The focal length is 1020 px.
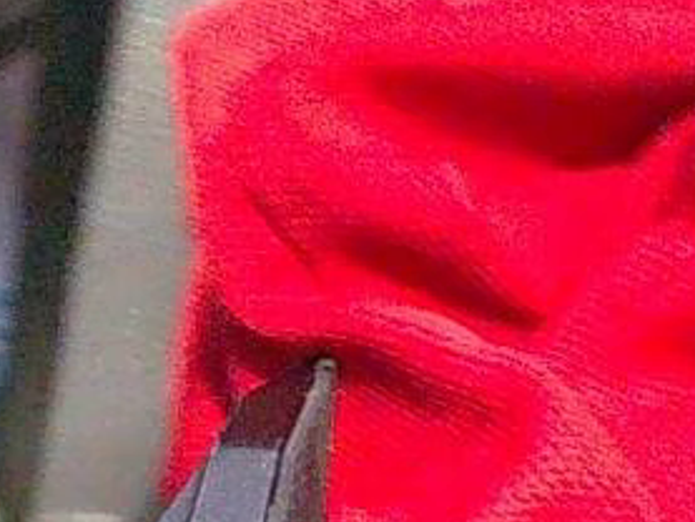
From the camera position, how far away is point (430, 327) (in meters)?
0.105

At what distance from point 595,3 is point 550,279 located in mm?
35

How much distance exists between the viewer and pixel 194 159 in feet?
0.392

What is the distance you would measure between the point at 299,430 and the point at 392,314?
18 mm

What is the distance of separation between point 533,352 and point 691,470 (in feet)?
0.067

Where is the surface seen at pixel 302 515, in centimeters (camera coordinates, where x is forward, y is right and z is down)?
(8.9, -0.4, 2.2)

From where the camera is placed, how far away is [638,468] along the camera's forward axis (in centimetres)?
10.1

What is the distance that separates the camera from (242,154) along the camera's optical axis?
116 mm

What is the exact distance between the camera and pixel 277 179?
0.374ft

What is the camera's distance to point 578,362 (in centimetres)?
10.9

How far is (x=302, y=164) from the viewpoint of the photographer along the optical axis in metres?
0.113

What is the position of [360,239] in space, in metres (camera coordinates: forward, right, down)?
(0.112, 0.001, -0.002)

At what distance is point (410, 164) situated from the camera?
0.113 m

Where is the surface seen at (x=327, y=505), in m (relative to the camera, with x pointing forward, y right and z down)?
(0.102, -0.002, 0.024)

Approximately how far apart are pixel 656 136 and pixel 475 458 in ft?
0.159

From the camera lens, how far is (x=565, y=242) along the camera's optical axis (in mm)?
116
